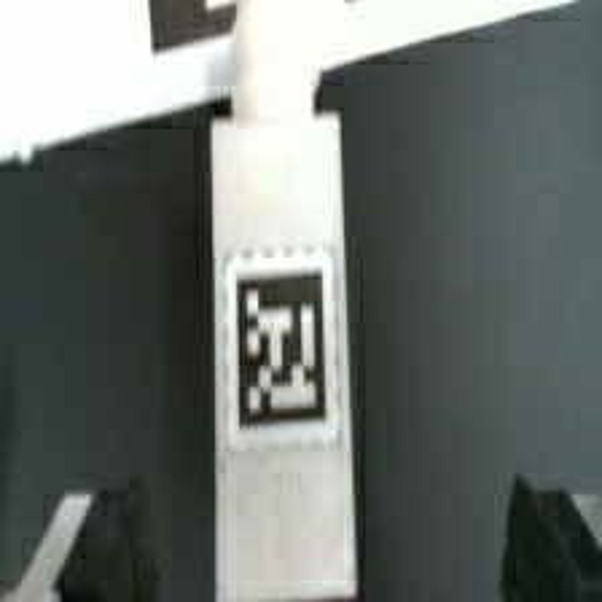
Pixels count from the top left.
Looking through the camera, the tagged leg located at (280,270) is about 3.9 in away.
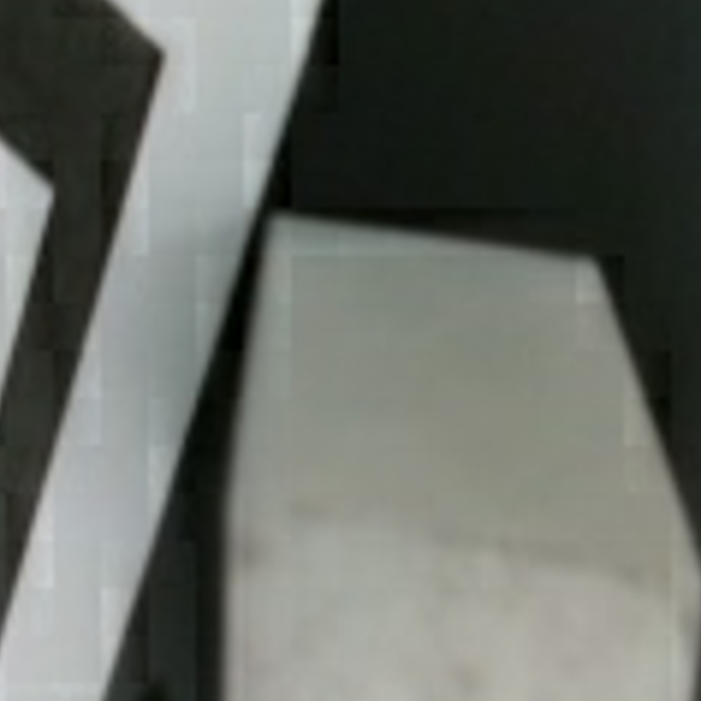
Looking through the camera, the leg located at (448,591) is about 2.2 in away.
